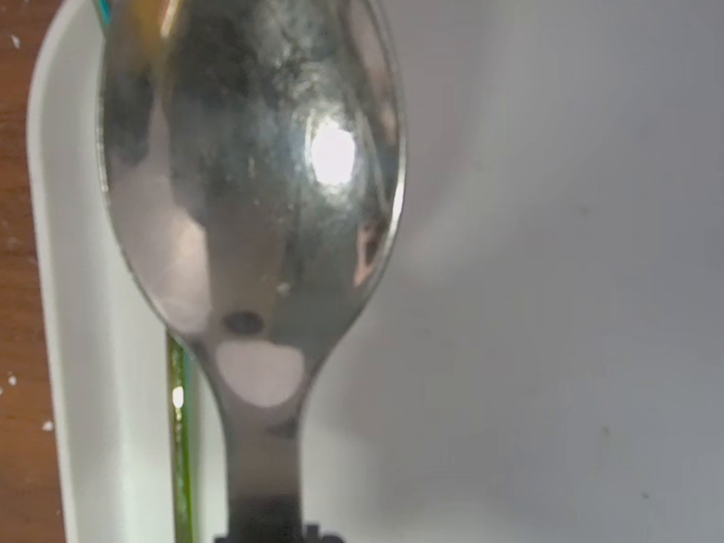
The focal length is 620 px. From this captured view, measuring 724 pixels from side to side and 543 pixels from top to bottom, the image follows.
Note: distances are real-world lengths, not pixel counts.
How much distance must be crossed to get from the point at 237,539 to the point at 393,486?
0.05 m

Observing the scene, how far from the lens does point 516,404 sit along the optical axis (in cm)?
11.8

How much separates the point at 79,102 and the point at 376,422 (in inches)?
3.24

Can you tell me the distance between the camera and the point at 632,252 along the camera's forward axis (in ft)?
0.36

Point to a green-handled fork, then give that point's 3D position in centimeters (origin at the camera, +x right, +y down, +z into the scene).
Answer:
(183, 436), at (-3.8, 3.3, 12.9)

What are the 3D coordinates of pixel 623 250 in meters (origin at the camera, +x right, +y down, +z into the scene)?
(0.039, -0.004, 0.109)

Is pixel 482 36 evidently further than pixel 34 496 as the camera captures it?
No

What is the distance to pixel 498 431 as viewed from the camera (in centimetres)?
11.9

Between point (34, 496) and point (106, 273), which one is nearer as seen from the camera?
point (106, 273)

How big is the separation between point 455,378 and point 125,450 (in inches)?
2.89

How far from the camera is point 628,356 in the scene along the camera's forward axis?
0.369 feet

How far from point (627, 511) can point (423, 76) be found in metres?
0.08

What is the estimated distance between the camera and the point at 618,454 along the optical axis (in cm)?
11.7

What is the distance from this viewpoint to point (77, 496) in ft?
0.42

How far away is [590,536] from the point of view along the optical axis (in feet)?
0.40

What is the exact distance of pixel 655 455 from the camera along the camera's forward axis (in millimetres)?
115

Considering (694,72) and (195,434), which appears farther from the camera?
(195,434)

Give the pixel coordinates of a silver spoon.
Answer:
[254, 129]

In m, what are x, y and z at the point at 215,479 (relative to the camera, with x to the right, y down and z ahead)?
(-0.032, 0.042, 0.134)
